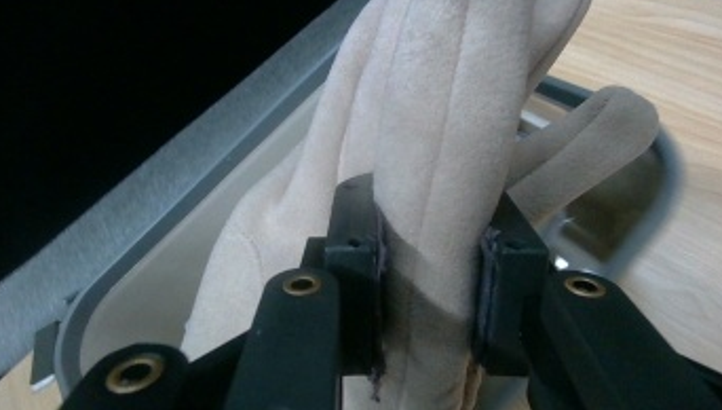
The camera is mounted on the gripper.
Judging by eye, the spot at column 178, row 89 is 47.7 in from the camera.
The Euclidean distance from the spot at column 283, row 184 to the spot at column 659, row 383 measures 4.6 in.
In camera coordinates, the spot at column 596, row 77 has a depth of 11.7 in.
Between the spot at column 596, row 77 and the spot at column 178, row 89, the distance is 44.7 in.
Judging by eye, the spot at column 495, row 307 is 3.1 in from the camera.
Between the spot at column 121, row 337 and the spot at column 53, row 389, the greater distance from the camera belongs to the spot at column 53, row 389.
The distance of the spot at column 53, row 389 from the spot at column 121, row 337 is about 4.8 in.
